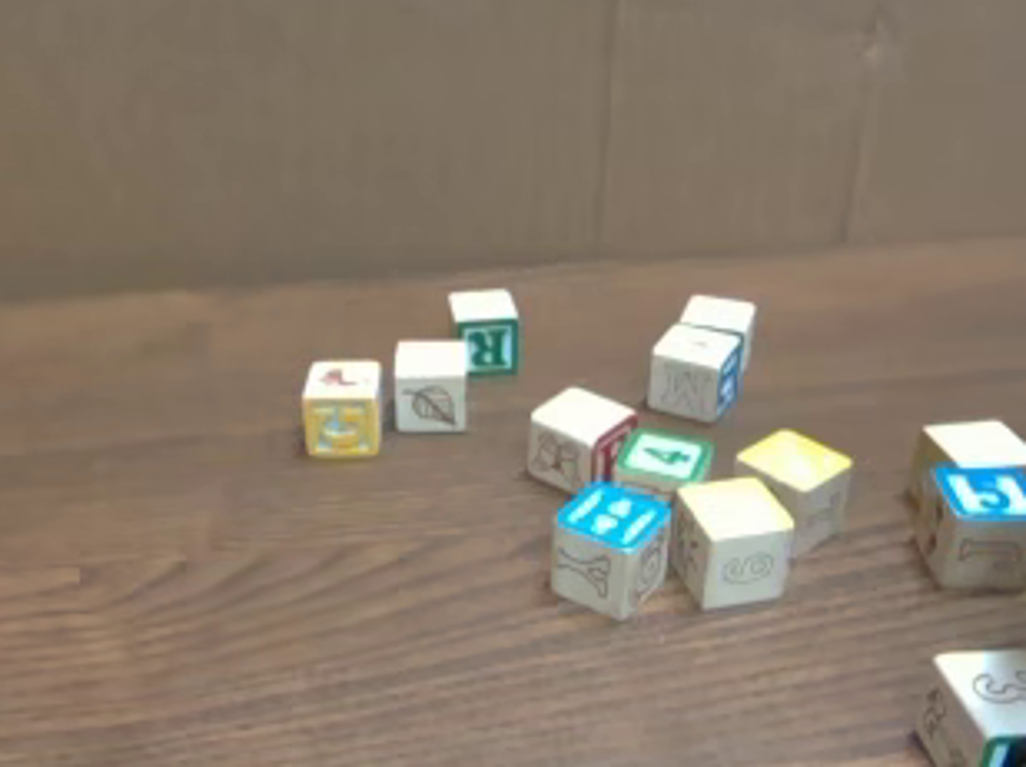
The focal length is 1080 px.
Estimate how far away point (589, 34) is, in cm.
57.6
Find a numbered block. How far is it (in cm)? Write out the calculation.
Pixel: (735, 529)
Edges: (732, 479), (732, 605)
Size in the image = 605 - 479 = 126 px
Actual size ~ 4.3 cm
Depth = focal length * actual size / size in the image = 1080 * 4.3 / 126 = 36.9 cm
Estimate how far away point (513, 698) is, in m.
0.334
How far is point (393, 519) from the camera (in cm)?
41.7
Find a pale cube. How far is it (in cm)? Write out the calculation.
Pixel: (579, 420)
Edges: (557, 487), (594, 394)
Size in the image = sqrt((594 - 557)**2 + (487 - 394)**2) = 100 px
Actual size ~ 3.9 cm
Depth = focal length * actual size / size in the image = 1080 * 3.9 / 100 = 42.1 cm
